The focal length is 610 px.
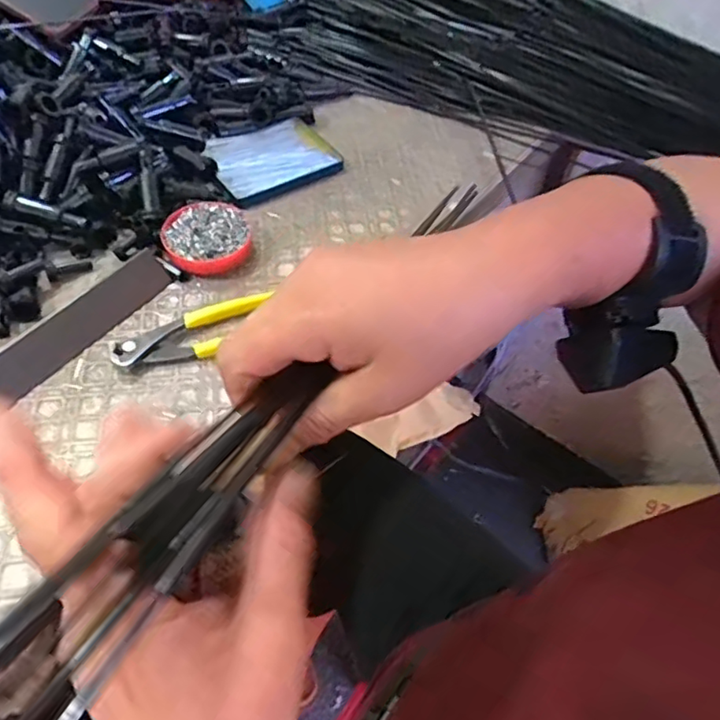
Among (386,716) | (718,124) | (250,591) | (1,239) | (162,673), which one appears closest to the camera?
(162,673)

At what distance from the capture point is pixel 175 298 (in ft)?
1.721

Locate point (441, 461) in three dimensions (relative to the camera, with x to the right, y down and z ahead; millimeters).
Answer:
(169, 210, 1260)

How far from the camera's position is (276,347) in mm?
219

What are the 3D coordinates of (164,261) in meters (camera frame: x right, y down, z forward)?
(-0.173, -0.087, 0.536)

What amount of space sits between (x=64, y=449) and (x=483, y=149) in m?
0.527

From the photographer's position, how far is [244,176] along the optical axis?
2.086ft

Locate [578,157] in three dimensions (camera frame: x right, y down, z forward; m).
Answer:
(0.245, -0.227, 0.679)

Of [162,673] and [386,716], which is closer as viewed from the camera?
[162,673]

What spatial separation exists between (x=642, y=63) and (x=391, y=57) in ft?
0.994

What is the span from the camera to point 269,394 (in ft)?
0.777

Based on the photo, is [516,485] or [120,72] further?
[516,485]

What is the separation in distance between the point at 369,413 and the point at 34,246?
1.423ft

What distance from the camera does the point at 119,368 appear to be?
1.543 feet

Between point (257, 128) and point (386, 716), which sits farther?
point (257, 128)

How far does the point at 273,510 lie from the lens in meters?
0.205

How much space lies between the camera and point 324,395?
23.3 cm

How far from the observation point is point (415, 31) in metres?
0.788

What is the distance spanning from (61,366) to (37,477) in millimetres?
335

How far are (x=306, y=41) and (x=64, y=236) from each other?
46.0 cm

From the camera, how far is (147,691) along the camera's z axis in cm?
17.1

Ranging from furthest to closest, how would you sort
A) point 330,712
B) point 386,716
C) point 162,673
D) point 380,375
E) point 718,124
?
point 330,712, point 718,124, point 386,716, point 380,375, point 162,673

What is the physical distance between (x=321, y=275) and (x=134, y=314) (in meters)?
0.334
